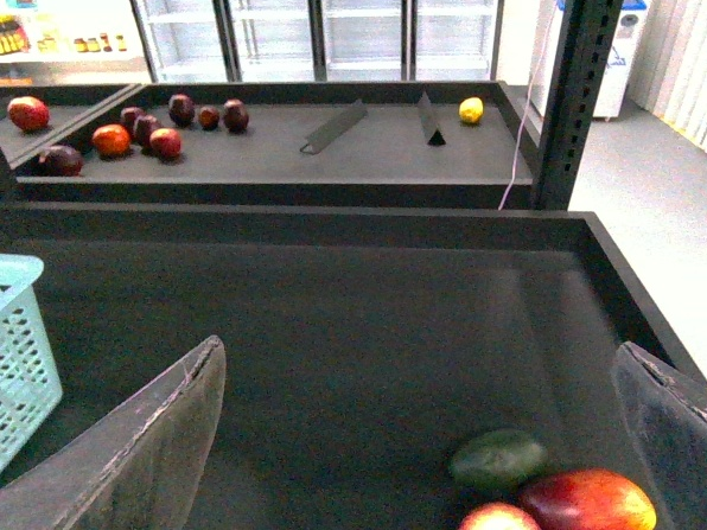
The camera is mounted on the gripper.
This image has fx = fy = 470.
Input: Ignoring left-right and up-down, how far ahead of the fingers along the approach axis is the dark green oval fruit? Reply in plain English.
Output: Projected onto the approach axis, the distance from the fingertips to the dark green oval fruit comes to 22.6 cm.
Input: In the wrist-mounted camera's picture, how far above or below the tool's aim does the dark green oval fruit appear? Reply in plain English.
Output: To line the gripper up with the dark green oval fruit in its own frame, it must move 34.5 cm down.
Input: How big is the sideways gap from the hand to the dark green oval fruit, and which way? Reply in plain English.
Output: To line the gripper up with the dark green oval fruit, it needs to move 10.9 cm right.
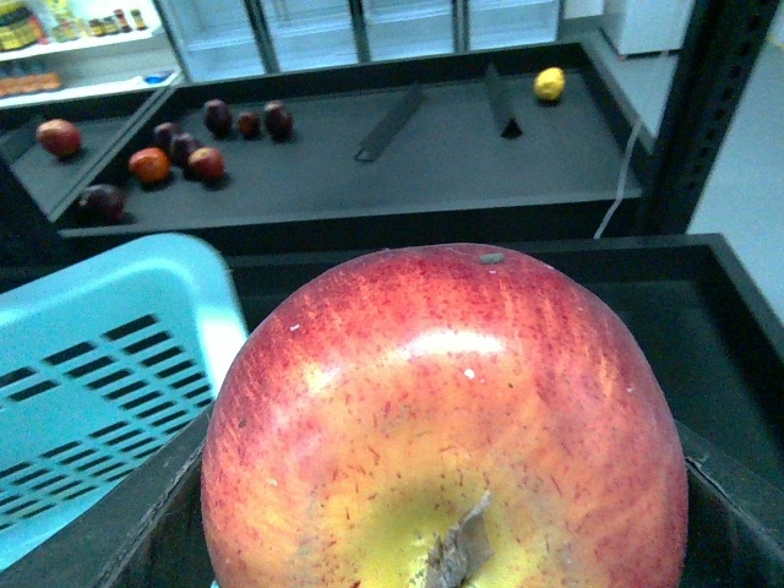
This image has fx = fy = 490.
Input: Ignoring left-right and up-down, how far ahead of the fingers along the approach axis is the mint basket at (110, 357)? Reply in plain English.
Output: Projected onto the approach axis, the distance from the fingertips to the mint basket comes to 12.4 cm.
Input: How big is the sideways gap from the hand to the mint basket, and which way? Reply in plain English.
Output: To line the gripper up with the mint basket, it needs to move 15.2 cm left.
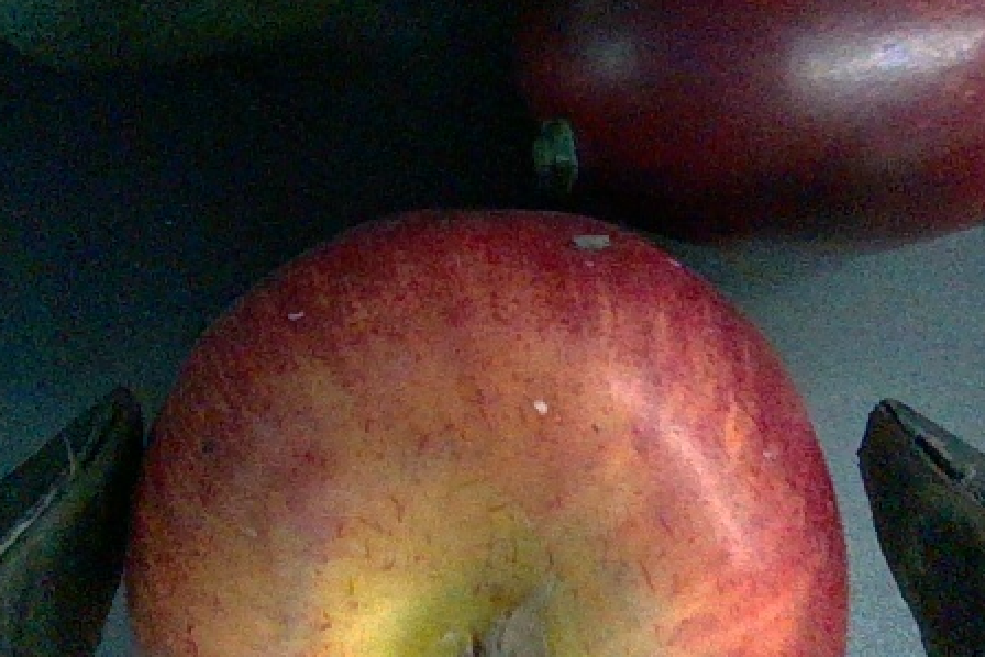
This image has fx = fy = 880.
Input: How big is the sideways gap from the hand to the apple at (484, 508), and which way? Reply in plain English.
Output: To line the gripper up with the apple at (484, 508), it needs to move 0.3 cm left.
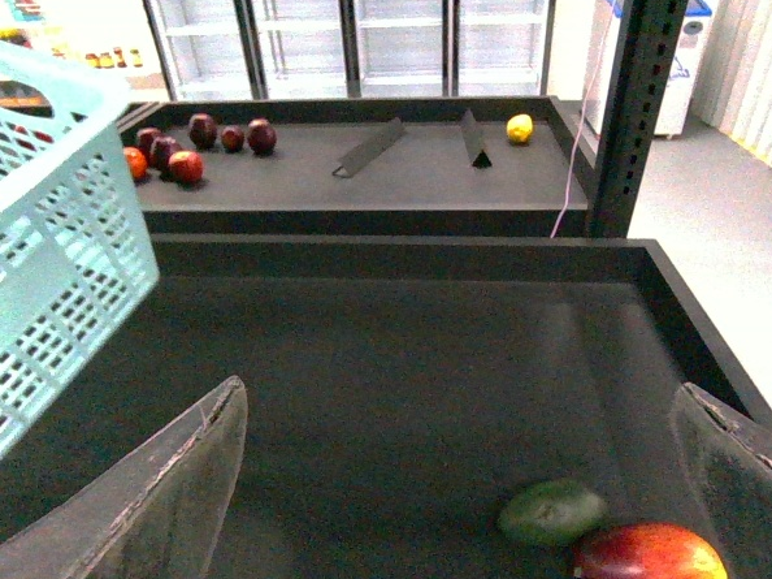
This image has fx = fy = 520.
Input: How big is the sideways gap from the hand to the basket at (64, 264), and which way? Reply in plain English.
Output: To line the gripper up with the basket, it needs to move 24.2 cm left.
